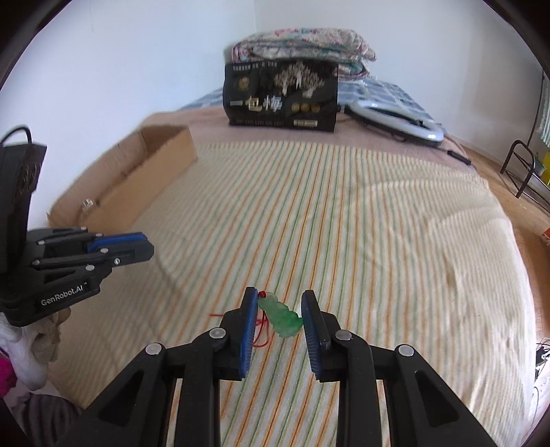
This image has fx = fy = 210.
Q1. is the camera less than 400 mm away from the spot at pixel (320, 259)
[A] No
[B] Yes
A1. [B] Yes

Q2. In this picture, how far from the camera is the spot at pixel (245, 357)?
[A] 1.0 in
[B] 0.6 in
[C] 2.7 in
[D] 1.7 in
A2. [C] 2.7 in

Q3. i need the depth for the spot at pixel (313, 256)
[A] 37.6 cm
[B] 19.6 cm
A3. [B] 19.6 cm

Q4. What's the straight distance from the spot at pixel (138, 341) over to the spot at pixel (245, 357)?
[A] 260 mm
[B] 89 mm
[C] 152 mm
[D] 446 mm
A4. [C] 152 mm

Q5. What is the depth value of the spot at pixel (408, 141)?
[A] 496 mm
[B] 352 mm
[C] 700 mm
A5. [B] 352 mm

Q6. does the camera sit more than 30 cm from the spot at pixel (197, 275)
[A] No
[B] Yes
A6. [A] No

